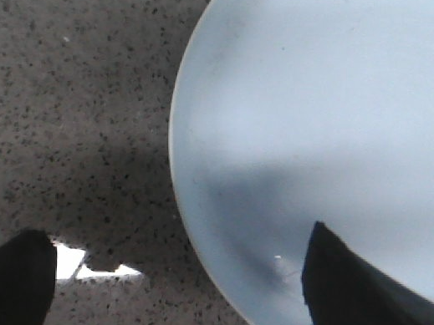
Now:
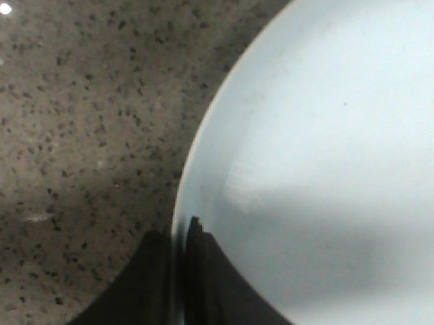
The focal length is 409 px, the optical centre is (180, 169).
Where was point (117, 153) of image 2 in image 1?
[151, 104]
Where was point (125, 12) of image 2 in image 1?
[157, 0]
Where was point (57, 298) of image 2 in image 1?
[106, 215]
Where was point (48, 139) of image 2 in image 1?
[100, 94]
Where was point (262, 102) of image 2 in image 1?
[259, 65]
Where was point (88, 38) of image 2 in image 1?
[130, 19]
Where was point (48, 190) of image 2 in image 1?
[100, 132]
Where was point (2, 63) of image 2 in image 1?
[67, 39]
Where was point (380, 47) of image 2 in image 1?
[347, 22]
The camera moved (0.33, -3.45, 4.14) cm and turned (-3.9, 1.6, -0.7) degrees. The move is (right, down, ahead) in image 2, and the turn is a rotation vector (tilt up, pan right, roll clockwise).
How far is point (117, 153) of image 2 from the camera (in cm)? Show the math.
Match in image 1: (151, 104)
Lens distortion: small
With the camera's turn undone = (151, 104) rotated by (3.9, -1.6, 0.7) degrees = (140, 74)
Shift in y = 74 - 153 = -79 px
Pixels from centre = 74 - 169 = -95 px
Depth = (focal length * move down - pixels from centre * move ahead) / shift = (409 * (-3.45) - (-95) * 4.14) / (-79) = (-1411.05 - (-393.3)) / (-79) = -1017.75 / (-79) = 12.9 cm
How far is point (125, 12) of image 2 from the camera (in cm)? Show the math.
Match in image 1: (157, 0)
Lens distortion: small
With the camera's turn undone = (157, 0) rotated by (3.9, -1.6, 0.7) degrees = (147, -34)
Shift in y = -34 - 12 = -46 px
Pixels from centre = -34 - 169 = -203 px
Depth = (focal length * move down - pixels from centre * move ahead) / shift = (409 * (-3.45) - (-203) * 4.14) / (-46) = (-1411.05 - (-840.42)) / (-46) = -570.63 / (-46) = 12.4 cm
